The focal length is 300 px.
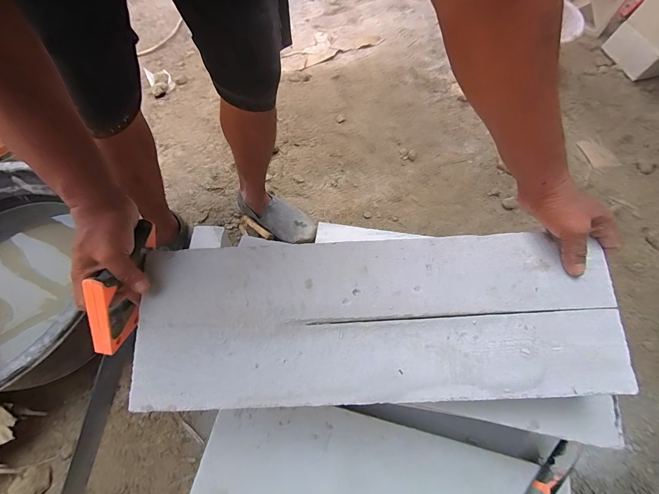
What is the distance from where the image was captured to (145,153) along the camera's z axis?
634 mm

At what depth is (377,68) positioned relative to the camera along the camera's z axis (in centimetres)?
115.6

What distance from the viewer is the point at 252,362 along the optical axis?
1.197 ft

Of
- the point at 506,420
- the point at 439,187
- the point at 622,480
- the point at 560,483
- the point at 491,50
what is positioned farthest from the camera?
the point at 439,187

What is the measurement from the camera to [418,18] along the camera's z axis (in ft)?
4.470

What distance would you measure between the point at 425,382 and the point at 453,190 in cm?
74.9

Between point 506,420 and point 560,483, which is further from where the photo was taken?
point 560,483

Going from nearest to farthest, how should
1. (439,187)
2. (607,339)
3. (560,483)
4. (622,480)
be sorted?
(607,339), (560,483), (622,480), (439,187)

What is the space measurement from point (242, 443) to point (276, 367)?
0.838 feet

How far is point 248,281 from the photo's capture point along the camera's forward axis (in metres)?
0.392

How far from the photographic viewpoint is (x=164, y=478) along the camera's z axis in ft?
2.032

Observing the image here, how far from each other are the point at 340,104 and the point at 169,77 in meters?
0.735

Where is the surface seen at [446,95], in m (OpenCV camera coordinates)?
(0.437, -0.567, 1.127)

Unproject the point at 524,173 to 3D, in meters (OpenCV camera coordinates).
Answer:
(0.235, -0.088, 0.363)

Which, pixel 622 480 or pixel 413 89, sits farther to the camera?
pixel 413 89

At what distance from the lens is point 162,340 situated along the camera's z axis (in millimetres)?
376

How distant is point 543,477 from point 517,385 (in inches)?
10.50

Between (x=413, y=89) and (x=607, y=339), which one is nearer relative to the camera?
(x=607, y=339)

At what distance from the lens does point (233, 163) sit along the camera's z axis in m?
1.016

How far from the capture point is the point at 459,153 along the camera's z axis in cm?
102.7

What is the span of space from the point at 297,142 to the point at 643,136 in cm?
118.3

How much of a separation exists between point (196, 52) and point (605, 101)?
1.656 meters

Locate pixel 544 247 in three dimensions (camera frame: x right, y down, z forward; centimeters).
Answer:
(27.8, 0.0, 38.9)
